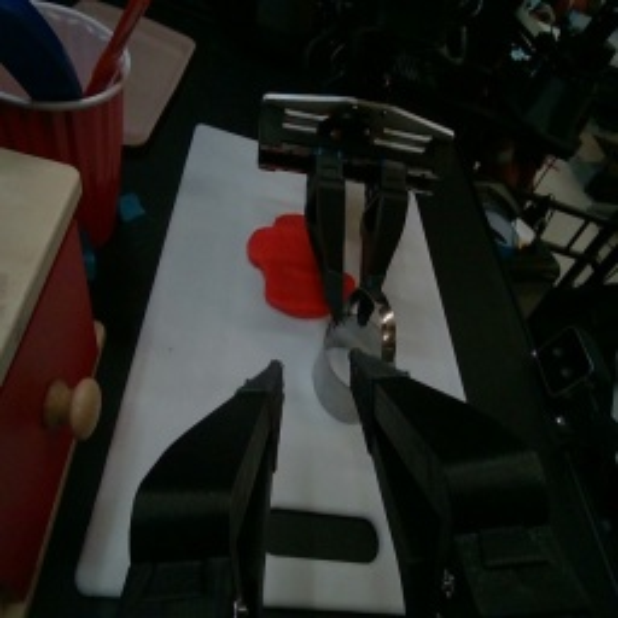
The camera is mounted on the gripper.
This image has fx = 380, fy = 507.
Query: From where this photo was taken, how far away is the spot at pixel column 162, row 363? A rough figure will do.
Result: Around 0.27 m
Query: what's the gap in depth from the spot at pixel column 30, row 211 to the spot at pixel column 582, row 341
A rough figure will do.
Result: Around 0.17 m
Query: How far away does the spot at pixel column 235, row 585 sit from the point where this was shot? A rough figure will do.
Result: Around 0.07 m
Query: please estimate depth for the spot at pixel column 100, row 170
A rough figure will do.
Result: Around 0.26 m
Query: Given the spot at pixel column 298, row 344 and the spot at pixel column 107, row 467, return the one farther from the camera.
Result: The spot at pixel column 298, row 344
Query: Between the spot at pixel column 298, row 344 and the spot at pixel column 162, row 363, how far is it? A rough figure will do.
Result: Around 0.10 m
